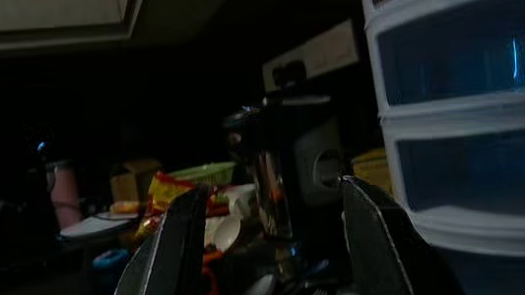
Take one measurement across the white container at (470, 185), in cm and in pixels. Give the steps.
Physical size ~ 12.4 cm
Edge pixels: (470, 108), (470, 251)
Apparent size = 251 - 108 = 143 px
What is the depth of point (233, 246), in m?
0.711
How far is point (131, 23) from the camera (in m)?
1.110
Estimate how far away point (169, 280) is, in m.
0.072
